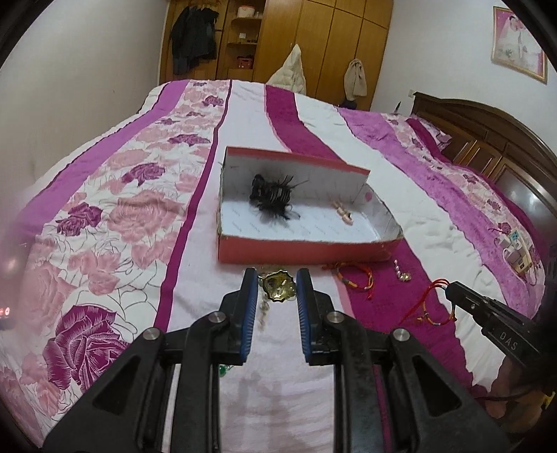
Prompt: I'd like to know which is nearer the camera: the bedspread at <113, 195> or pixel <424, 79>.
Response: The bedspread at <113, 195>.

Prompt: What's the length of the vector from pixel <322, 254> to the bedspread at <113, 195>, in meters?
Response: 0.357m.

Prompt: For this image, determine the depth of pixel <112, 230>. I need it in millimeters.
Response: 249mm.

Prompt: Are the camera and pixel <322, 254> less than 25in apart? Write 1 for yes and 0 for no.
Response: 1

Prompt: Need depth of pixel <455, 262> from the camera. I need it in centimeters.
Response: 34.3cm.

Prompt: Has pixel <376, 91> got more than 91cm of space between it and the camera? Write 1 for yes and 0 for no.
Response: 1

